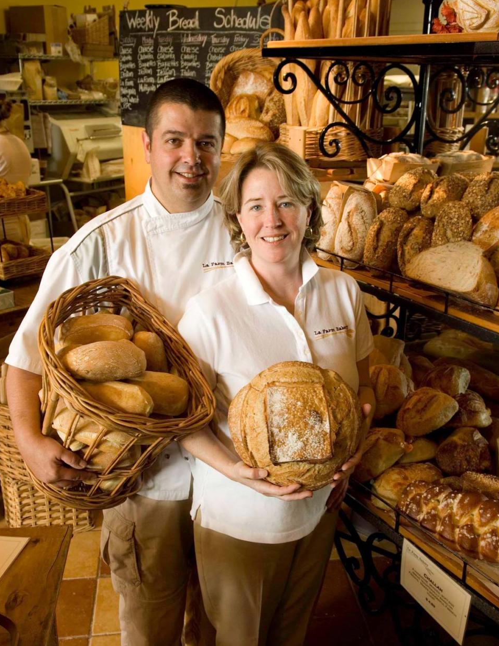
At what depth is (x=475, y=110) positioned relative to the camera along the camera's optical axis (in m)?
6.72

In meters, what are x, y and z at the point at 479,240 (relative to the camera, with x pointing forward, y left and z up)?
(1.49, -0.58, 0.21)

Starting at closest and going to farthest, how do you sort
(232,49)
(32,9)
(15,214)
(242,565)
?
(242,565) → (15,214) → (232,49) → (32,9)

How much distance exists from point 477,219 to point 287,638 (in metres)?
1.26

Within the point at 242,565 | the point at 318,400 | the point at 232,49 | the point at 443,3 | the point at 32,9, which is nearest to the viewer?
the point at 318,400

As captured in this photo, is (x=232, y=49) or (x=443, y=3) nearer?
(x=443, y=3)

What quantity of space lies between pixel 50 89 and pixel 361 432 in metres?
6.01

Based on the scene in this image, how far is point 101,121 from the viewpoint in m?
6.50

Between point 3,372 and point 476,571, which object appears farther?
point 3,372

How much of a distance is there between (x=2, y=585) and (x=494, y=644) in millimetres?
1707

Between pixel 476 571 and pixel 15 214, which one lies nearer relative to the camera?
pixel 476 571

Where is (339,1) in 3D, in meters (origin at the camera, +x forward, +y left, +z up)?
(2.28, -0.35, 1.23)

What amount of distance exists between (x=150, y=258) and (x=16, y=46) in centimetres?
530

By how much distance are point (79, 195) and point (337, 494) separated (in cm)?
606

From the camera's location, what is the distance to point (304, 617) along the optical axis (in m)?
1.66

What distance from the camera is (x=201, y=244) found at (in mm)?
1672

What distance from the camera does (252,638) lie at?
1.54 metres

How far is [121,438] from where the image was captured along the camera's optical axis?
47.4 inches

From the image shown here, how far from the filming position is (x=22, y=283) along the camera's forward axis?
2936 mm

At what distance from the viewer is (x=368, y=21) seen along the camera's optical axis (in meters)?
2.11

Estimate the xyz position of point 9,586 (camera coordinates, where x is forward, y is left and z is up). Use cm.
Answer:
(125, 50, -55)

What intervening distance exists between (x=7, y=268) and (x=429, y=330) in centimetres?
197

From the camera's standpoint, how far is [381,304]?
288 centimetres
